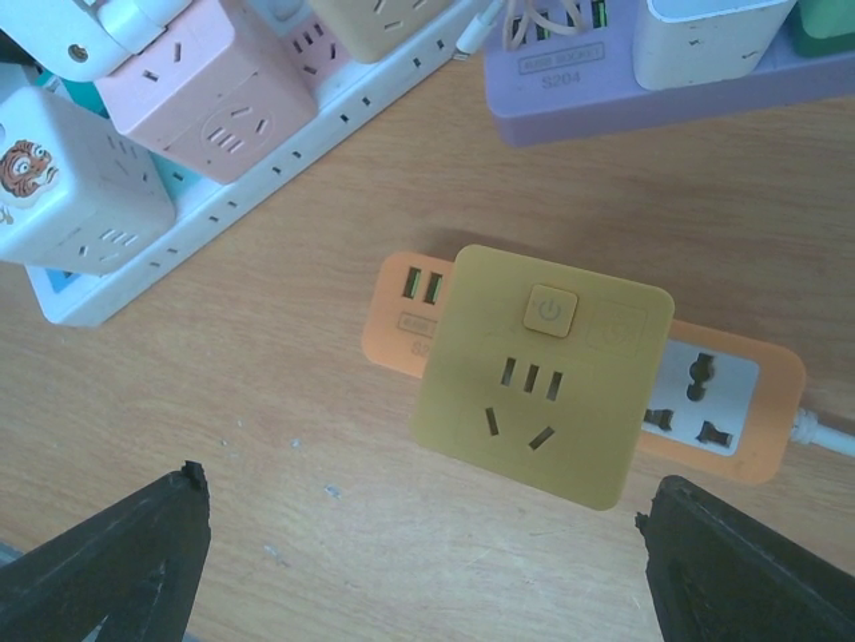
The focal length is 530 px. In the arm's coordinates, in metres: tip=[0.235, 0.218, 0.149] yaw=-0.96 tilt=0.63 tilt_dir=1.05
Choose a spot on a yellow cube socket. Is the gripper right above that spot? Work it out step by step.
Yellow cube socket: pixel (548, 348)
Going straight down, the gripper lands at: (481, 462)
Gap right in the picture ≈ 0.018 m
Gap up in the picture ≈ 0.030 m
Picture right, in the arm's axes = (cos(yaw), sin(yaw)) = (cos(-0.96), sin(-0.96)) = (0.574, -0.819)
Picture up, in the arm's axes = (-sin(yaw), cos(yaw)) = (0.819, 0.574)
Move = gap right × picture right + gap up × picture up = 0.018 × (0.574, -0.819) + 0.030 × (0.819, 0.574) = (0.035, 0.002) m
New position = tip + move = (0.235, 0.218) + (0.035, 0.002) = (0.270, 0.220) m
Length of the move = √(0.035² + 0.002²) = 0.035 m
Lined up (within 0.02 m)? 0.035 ≥ 0.02, so no
